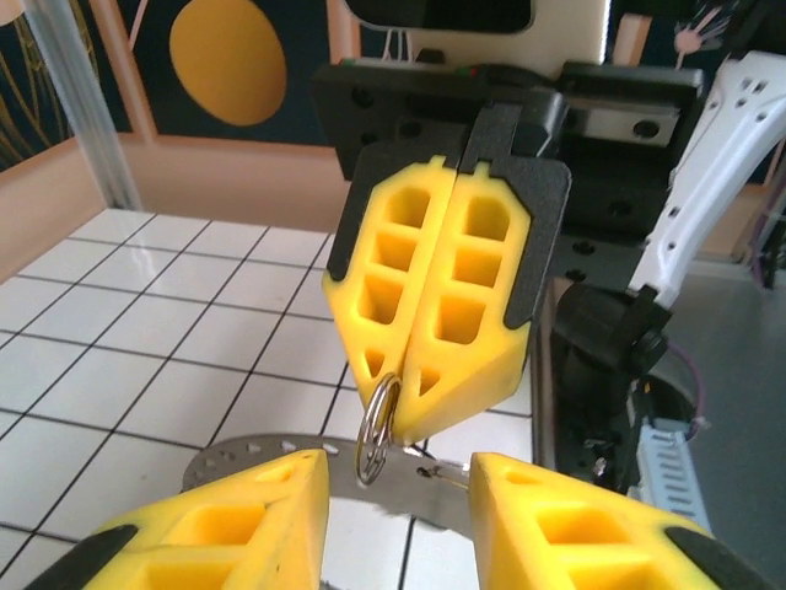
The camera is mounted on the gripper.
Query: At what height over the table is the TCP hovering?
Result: approximately 30.9 cm
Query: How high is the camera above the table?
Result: approximately 39.5 cm
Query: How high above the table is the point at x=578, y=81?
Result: approximately 36.0 cm
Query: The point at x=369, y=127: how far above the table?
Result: approximately 34.4 cm
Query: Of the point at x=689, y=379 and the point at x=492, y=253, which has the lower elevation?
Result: the point at x=689, y=379
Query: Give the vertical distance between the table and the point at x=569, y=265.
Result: approximately 30.2 cm
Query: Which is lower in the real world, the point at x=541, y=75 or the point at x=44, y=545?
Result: the point at x=44, y=545
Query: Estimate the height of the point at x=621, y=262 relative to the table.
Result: approximately 30.8 cm
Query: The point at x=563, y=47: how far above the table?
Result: approximately 36.8 cm
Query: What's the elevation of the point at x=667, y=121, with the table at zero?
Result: approximately 35.4 cm
